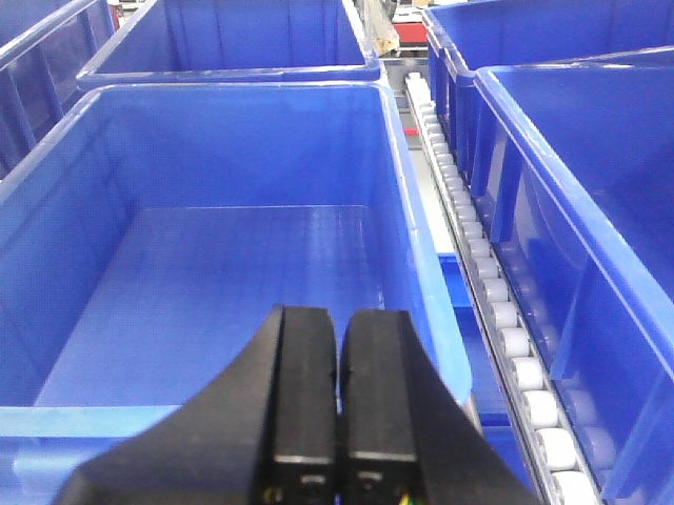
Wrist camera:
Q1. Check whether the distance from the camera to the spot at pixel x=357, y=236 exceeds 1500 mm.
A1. No.

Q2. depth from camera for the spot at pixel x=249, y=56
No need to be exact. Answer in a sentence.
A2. That's 1042 mm.

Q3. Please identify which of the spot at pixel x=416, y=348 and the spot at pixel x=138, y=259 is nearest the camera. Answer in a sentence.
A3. It's the spot at pixel x=416, y=348.

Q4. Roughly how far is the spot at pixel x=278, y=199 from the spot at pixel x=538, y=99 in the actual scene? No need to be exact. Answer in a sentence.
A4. It comes to 331 mm.

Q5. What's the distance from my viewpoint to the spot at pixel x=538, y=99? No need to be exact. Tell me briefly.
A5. Depth: 616 mm.

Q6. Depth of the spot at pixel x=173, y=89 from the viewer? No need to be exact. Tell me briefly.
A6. Approximately 571 mm.

